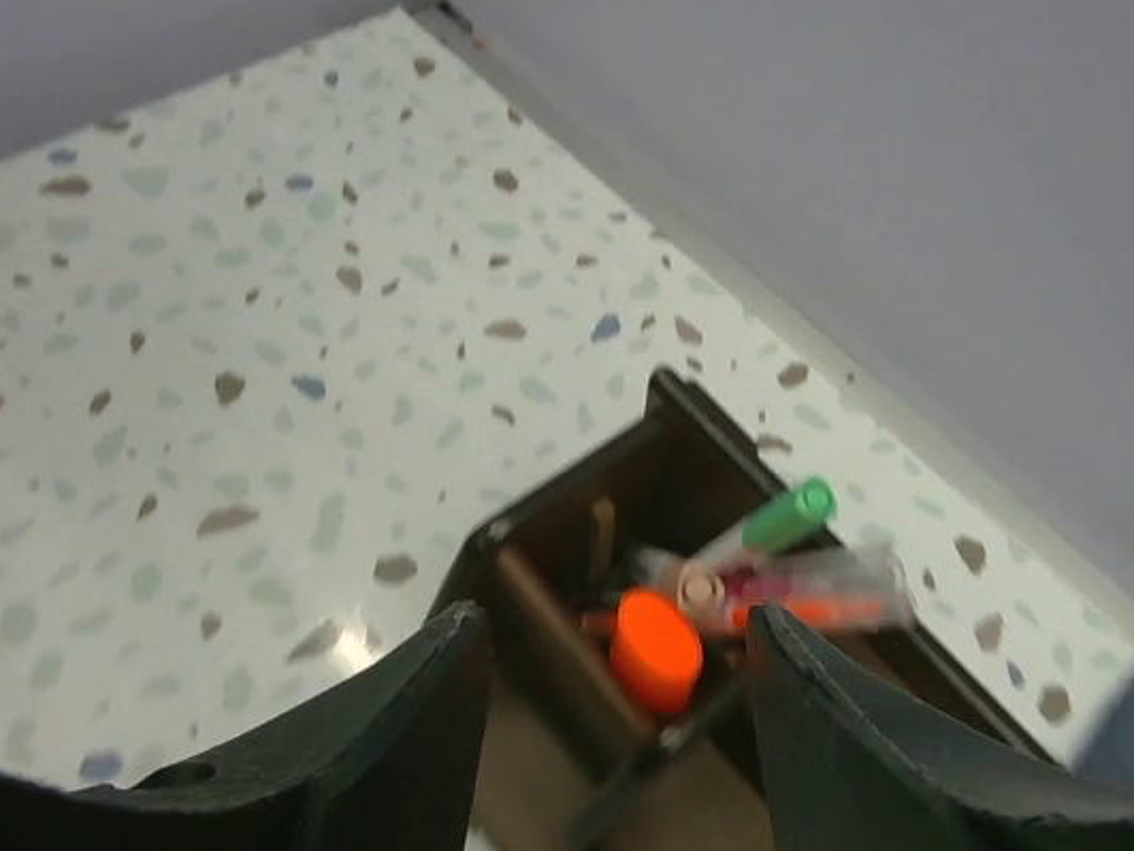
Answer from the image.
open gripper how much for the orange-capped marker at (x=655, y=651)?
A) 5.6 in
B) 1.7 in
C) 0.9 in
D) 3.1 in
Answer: C)
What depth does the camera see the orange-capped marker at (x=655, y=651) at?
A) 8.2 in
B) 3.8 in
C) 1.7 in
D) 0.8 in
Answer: A)
